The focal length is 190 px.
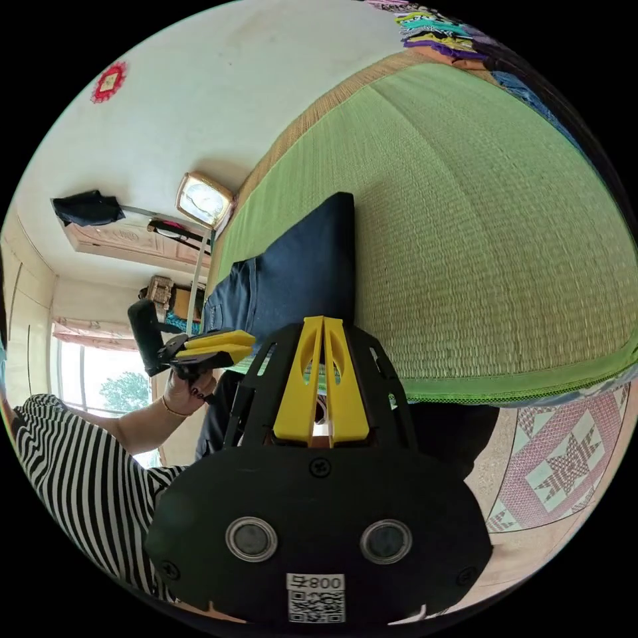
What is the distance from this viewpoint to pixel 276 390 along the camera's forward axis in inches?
2.85

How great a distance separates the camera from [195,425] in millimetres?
2357

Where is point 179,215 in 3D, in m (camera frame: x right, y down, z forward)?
(-1.024, -0.771, 0.968)

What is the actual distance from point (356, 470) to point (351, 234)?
237 mm

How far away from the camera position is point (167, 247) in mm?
1401

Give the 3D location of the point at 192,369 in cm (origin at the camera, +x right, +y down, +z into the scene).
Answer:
(-16.5, 5.8, 20.1)

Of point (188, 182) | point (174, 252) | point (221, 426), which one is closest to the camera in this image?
point (221, 426)

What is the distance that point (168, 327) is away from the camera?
2161 mm

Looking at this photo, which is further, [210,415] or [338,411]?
[210,415]

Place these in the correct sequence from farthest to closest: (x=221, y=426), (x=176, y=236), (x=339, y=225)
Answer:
(x=176, y=236) > (x=221, y=426) > (x=339, y=225)

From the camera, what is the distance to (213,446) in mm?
386

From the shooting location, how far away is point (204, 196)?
82.3 cm

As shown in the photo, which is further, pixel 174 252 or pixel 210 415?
pixel 174 252

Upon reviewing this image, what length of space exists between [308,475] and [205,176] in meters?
1.275

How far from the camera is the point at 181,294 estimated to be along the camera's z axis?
2.044 metres

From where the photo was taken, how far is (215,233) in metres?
1.062

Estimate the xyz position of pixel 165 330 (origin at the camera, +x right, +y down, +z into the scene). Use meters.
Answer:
(-2.273, 0.092, 2.148)

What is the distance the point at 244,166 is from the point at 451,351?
1.159 m

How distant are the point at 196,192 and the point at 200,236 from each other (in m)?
0.492

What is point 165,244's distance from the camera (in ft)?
4.396

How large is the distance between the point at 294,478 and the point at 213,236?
1446 mm

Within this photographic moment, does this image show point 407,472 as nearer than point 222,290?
Yes

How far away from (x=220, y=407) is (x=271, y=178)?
29.71 inches
